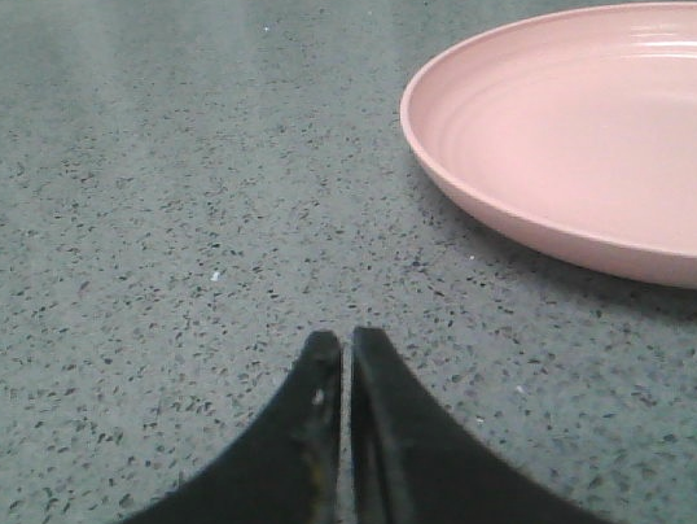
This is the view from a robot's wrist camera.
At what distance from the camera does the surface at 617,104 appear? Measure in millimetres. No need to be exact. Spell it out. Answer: Two hundred eighty-five millimetres.
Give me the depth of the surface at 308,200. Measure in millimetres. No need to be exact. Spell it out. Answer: Two hundred fifty-four millimetres.
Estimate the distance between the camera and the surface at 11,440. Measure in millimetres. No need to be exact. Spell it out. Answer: One hundred seventy-four millimetres.
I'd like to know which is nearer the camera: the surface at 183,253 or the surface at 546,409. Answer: The surface at 546,409.
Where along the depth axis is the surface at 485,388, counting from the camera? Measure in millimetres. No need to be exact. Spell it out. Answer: One hundred seventy-two millimetres.
